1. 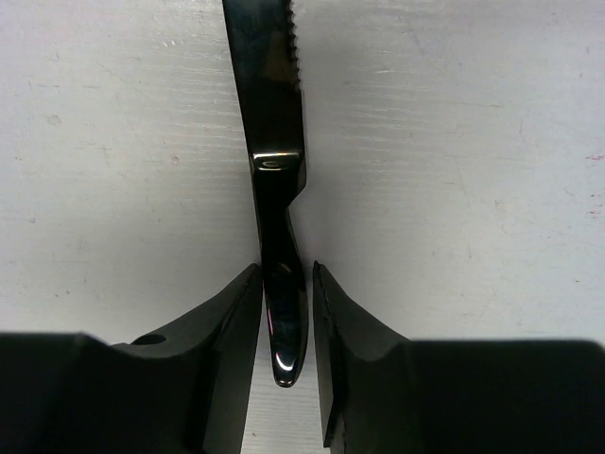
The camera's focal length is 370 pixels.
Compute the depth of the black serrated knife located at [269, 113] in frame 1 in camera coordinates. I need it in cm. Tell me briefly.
Close to 11.3cm.
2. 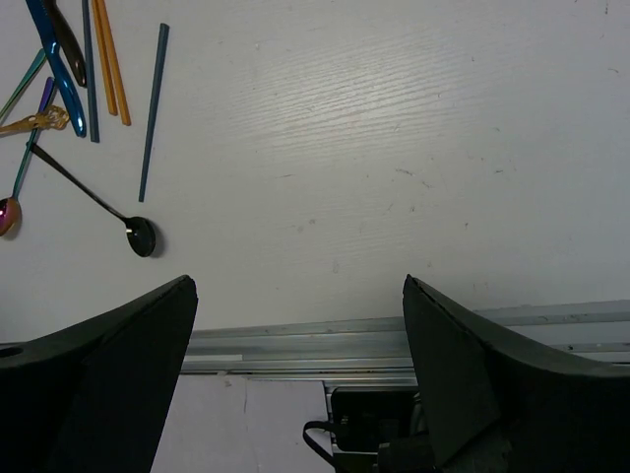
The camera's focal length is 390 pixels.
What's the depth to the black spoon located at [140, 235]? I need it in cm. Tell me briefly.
Approximately 41.8cm.
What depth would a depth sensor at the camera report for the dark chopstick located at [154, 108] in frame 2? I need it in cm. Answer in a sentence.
It's about 40.9cm away.
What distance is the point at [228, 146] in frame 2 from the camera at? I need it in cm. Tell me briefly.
About 40.0cm from the camera.
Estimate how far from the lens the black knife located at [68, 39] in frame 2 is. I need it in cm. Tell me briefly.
Approximately 41.7cm.
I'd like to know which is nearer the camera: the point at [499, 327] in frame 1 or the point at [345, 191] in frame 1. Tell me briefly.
Closer: the point at [345, 191] in frame 1
